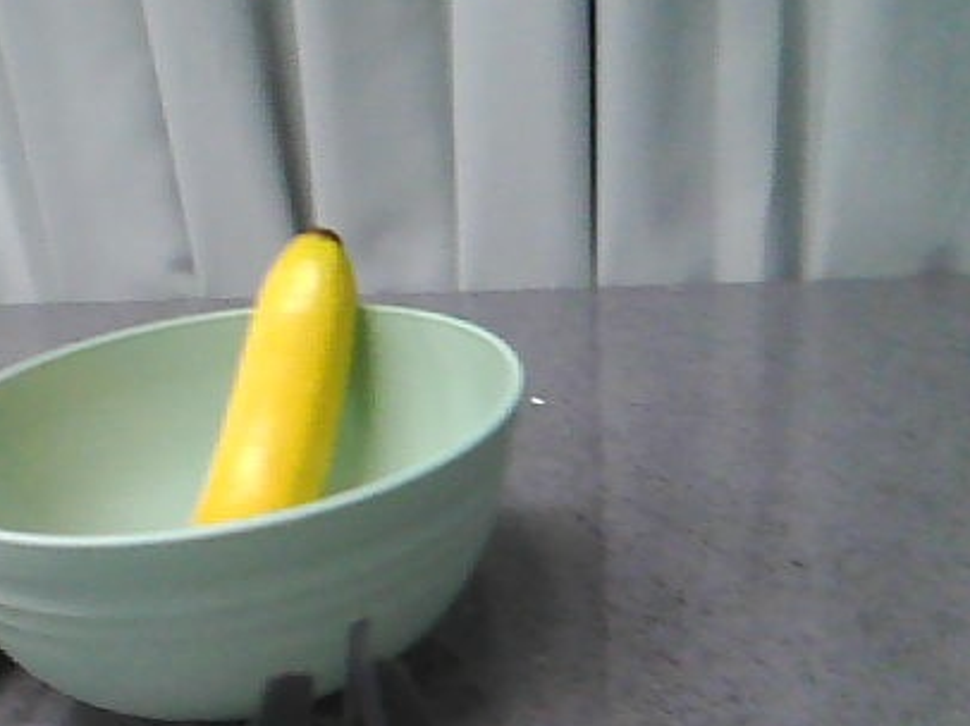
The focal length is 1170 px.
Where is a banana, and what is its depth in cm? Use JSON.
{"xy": [273, 452], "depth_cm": 41.5}
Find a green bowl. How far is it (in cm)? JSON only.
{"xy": [51, 483], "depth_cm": 44.8}
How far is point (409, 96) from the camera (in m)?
0.768
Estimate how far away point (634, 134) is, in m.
0.727
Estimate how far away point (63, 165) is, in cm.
85.5
